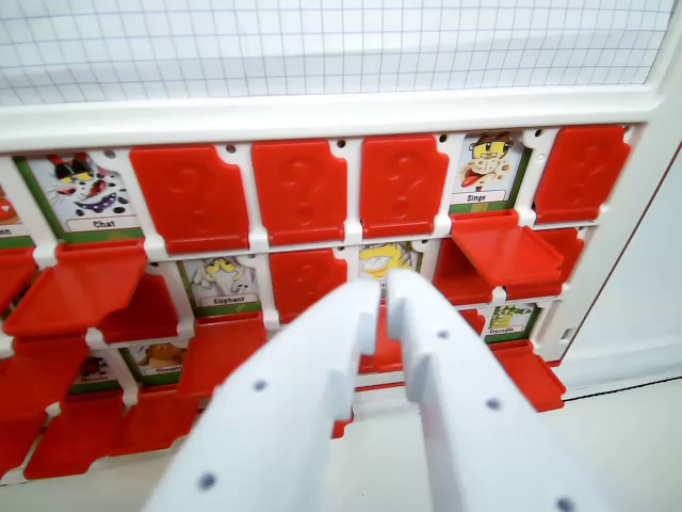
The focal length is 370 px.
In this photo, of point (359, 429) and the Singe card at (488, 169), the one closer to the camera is the Singe card at (488, 169).
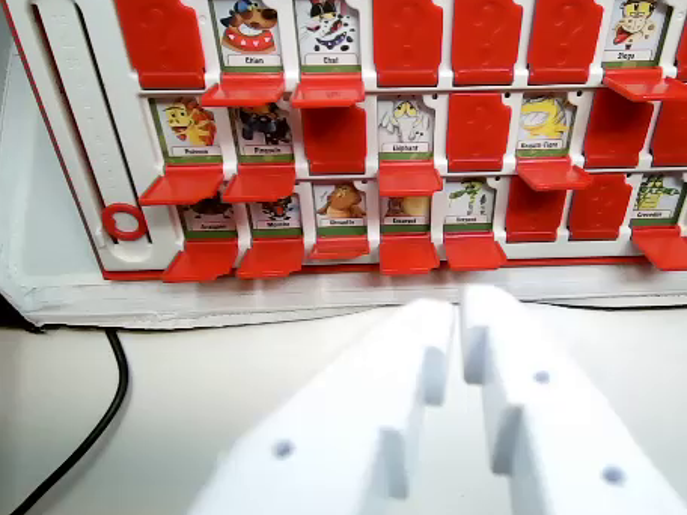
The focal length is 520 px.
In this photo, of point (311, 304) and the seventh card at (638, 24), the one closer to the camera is the seventh card at (638, 24).
